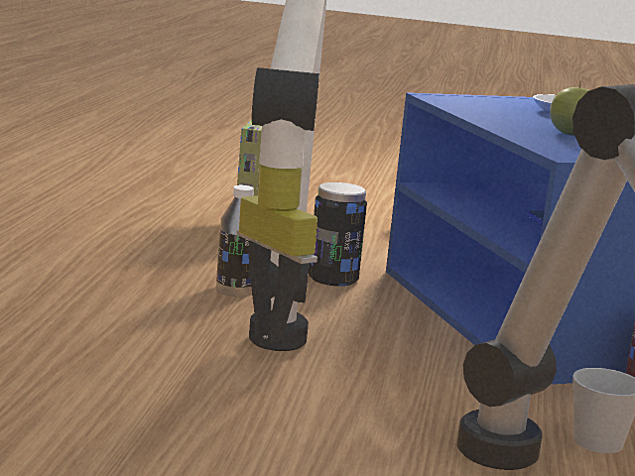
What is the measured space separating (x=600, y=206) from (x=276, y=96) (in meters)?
0.349

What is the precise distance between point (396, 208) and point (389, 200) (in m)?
0.513

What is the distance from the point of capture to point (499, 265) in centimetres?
205.8

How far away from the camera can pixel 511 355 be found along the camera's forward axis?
1312 mm

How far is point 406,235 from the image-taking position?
198.3cm

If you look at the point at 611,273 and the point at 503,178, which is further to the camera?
the point at 503,178

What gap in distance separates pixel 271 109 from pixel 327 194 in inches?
24.66

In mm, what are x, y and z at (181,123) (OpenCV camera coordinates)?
(-343, -288, 3043)

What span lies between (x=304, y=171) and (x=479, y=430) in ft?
1.411

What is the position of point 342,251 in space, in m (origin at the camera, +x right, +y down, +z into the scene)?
(0.039, 0.021, 1.888)

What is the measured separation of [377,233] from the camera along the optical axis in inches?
87.70

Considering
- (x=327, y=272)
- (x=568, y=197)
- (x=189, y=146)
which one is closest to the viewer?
(x=568, y=197)

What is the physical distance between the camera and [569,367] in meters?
1.599

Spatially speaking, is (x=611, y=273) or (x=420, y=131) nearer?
(x=611, y=273)

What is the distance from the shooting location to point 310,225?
4.162ft

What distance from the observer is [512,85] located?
166.59 inches

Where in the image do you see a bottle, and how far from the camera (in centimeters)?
(233, 250), 179.6 centimeters

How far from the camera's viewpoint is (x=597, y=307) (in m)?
1.586
